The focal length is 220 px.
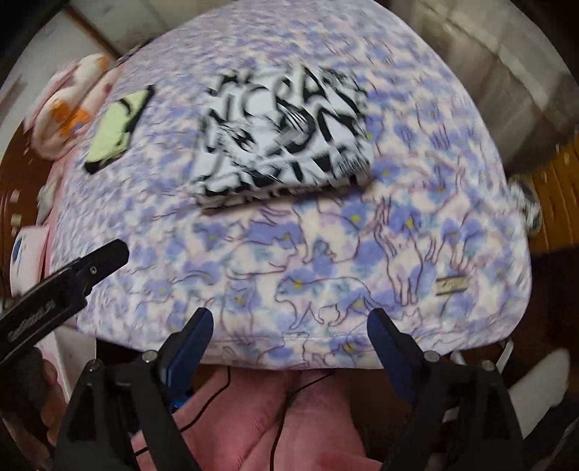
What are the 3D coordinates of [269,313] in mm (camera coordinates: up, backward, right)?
(-112, -309, -29)

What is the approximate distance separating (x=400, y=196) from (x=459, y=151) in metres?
0.162

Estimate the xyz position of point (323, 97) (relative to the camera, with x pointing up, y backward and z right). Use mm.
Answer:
(232, -317, 57)

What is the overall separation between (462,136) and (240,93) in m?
0.429

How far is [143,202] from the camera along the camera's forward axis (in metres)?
0.422

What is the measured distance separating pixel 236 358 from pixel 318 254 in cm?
21.6

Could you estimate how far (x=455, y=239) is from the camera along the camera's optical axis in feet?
0.865

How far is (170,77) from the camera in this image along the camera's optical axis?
0.555 meters

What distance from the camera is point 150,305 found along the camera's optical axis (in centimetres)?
35.8

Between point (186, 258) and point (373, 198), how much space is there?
1.059 ft

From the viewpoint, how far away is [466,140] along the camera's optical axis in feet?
0.944

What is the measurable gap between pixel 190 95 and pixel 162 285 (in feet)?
1.622

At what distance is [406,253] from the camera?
0.921ft

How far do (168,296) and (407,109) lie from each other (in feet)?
1.846

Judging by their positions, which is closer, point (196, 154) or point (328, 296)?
point (328, 296)

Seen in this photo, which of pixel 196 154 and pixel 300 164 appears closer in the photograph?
pixel 300 164

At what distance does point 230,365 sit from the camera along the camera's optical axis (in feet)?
1.059

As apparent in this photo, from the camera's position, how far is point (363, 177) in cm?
30.5

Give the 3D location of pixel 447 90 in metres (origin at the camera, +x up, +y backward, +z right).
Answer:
(0.325, -0.316, 0.342)

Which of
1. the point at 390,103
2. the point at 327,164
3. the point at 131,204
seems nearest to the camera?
the point at 327,164

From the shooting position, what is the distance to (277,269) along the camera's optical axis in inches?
12.65

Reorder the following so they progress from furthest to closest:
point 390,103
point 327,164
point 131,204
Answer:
point 131,204 > point 390,103 > point 327,164

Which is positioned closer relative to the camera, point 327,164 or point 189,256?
point 327,164
